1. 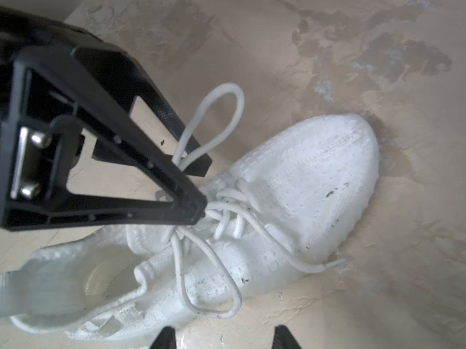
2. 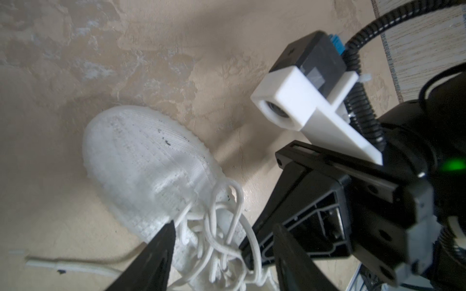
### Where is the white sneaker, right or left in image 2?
left

